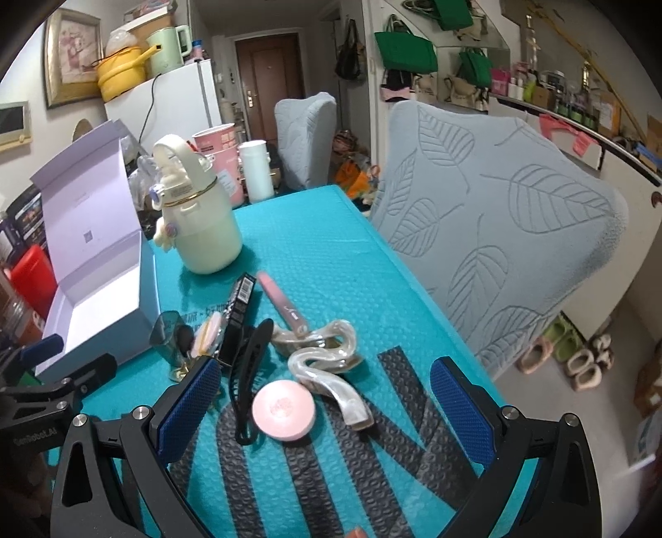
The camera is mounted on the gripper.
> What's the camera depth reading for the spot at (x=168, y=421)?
~0.061 meters
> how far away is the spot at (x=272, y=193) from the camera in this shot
~0.492 meters
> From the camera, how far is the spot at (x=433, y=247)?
~0.356 meters
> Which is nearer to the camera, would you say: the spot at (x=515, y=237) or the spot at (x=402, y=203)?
the spot at (x=515, y=237)
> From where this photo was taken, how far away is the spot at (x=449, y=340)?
~0.222 meters
